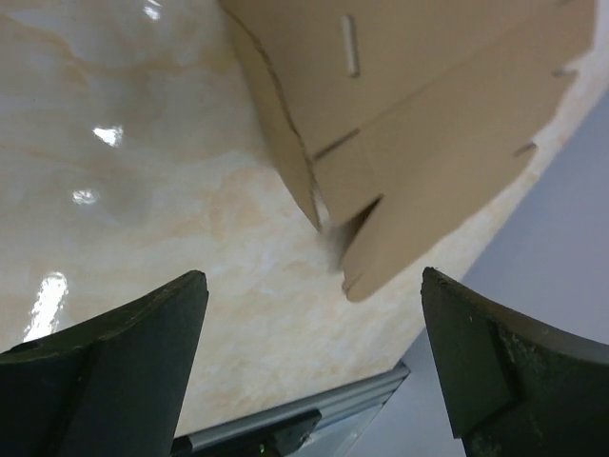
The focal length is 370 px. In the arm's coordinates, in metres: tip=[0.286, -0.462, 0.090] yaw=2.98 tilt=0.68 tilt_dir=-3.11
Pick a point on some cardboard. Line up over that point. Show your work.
Cardboard: at (413, 124)
Going straight down, the gripper lands at: (230, 196)
Offset right in the image ≈ 0.129 m
Offset up in the image ≈ 0.001 m
Image right, in the arm's axes = (cos(yaw), sin(yaw)) = (cos(2.98), sin(2.98)) = (-0.987, 0.161)
Image up, in the arm's axes = (-sin(yaw), cos(yaw)) = (-0.161, -0.987)
Move = offset right * image right + offset up * image up = 0.129 * (-0.987, 0.161) + 0.001 * (-0.161, -0.987) = (-0.127, 0.020) m
Goal = tip + move = (0.286, -0.462) + (-0.127, 0.020) = (0.159, -0.442) m
Length of the move = sqrt((-0.127)^2 + 0.020^2) = 0.129 m
Already lined up (within 0.02 m)? 0.129 >= 0.02, so no
